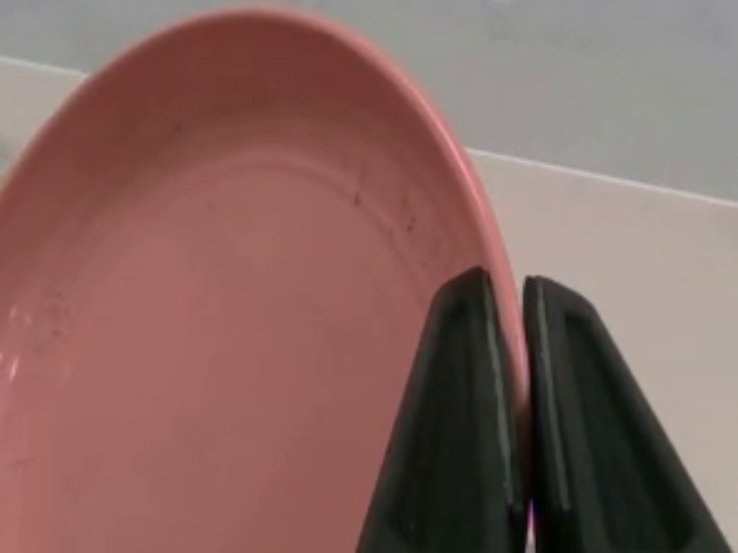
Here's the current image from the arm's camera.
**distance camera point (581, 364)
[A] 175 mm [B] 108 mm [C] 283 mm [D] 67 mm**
B

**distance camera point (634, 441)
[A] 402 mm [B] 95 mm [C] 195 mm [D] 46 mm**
B

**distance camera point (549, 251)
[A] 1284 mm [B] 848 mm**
B

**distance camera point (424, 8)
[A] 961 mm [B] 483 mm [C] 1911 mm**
A

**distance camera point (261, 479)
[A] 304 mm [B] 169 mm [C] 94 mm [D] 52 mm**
B

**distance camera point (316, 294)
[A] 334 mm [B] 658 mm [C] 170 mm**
C

